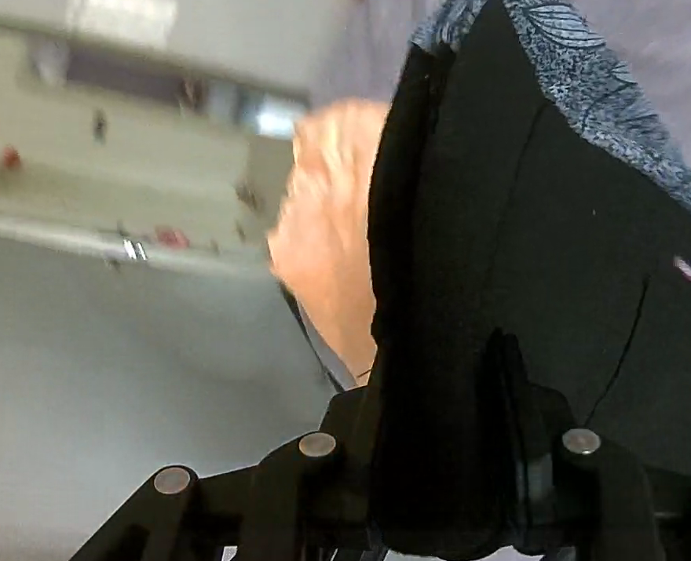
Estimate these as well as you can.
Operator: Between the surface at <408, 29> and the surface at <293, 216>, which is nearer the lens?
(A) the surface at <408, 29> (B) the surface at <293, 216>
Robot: A
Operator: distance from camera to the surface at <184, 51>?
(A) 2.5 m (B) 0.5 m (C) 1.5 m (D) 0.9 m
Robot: C
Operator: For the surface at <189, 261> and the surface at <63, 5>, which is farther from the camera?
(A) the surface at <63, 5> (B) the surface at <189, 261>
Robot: B
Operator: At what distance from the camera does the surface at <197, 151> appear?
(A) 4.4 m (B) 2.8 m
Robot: B
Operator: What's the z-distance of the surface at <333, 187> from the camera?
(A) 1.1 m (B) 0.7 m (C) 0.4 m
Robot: B
